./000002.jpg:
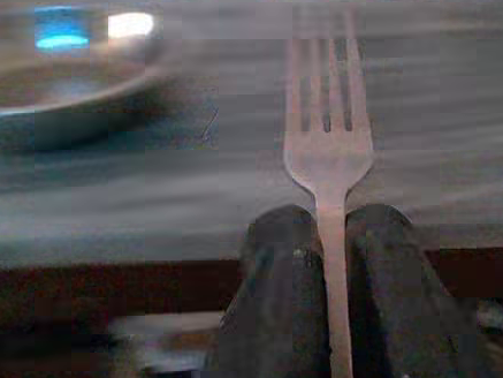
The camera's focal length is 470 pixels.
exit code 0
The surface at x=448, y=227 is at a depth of 0.169 m.
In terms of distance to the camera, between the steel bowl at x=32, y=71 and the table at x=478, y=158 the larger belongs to the steel bowl.
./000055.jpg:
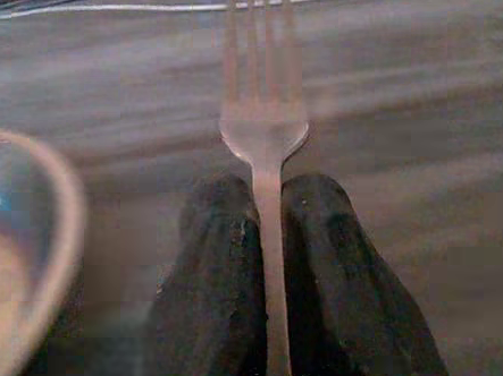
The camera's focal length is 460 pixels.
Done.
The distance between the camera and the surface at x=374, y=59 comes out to 0.244 m.
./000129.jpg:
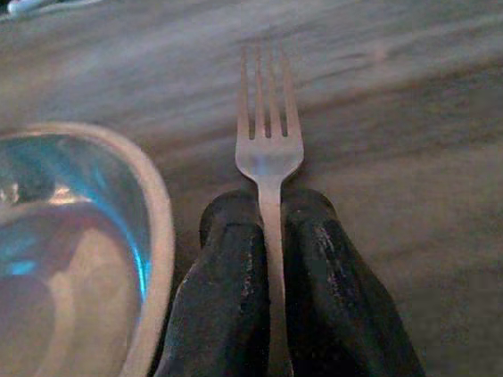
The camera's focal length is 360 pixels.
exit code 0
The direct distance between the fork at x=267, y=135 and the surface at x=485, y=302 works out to 0.084 m.
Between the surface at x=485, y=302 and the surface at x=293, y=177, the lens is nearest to the surface at x=485, y=302.
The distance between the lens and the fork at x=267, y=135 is 0.137 m.
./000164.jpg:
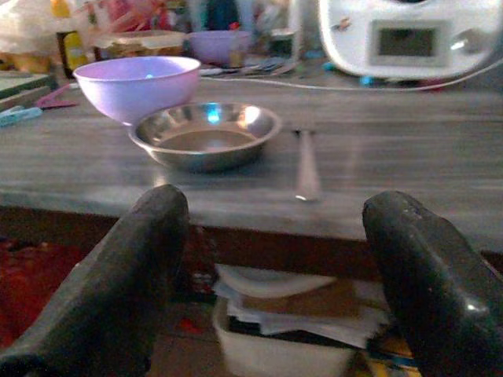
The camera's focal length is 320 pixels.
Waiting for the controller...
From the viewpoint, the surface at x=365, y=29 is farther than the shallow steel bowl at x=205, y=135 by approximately 0.192 m.
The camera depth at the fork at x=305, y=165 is 0.309 m.
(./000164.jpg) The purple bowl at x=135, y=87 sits 0.321 m from the camera.
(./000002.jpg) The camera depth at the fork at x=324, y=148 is 0.131 m.
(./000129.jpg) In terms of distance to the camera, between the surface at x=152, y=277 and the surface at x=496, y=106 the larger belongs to the surface at x=496, y=106.
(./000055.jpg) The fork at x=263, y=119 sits 0.148 m from the camera.
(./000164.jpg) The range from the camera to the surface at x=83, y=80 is 0.330 m.
